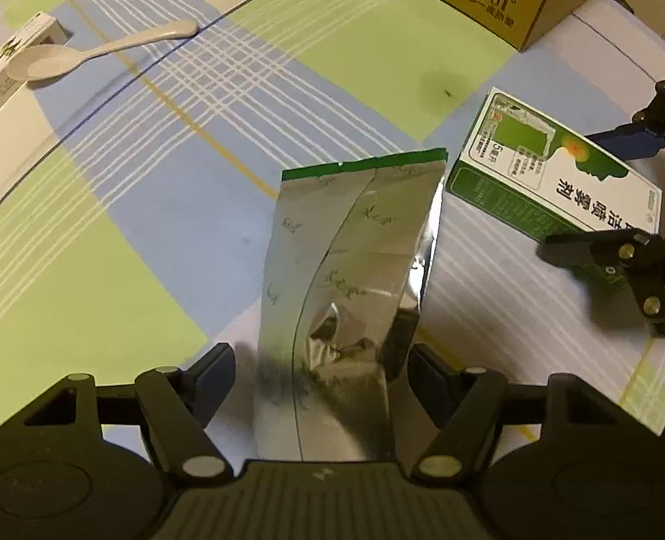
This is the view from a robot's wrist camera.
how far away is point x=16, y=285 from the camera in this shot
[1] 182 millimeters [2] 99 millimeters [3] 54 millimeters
[1] 182 millimeters
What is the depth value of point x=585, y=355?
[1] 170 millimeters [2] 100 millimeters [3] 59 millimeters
[1] 170 millimeters
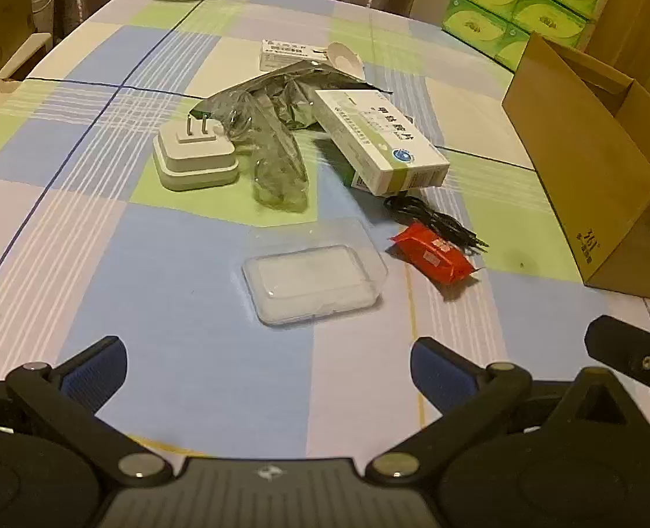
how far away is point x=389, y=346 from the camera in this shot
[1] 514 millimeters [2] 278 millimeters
[2] 278 millimeters
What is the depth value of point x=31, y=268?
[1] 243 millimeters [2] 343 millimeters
[1] 243 millimeters
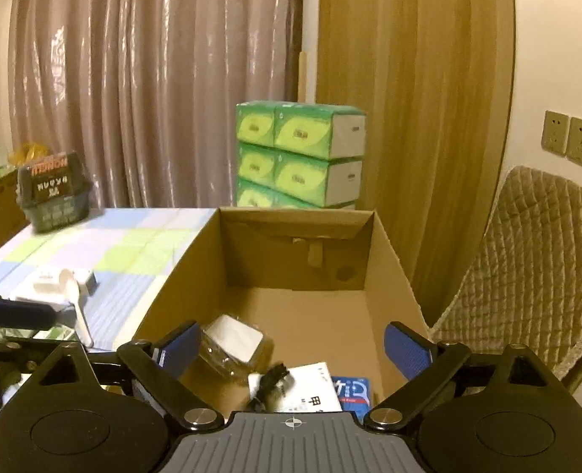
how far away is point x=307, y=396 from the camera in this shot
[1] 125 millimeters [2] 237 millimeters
[2] 237 millimeters
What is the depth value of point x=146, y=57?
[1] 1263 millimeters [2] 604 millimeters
[1] 1263 millimeters
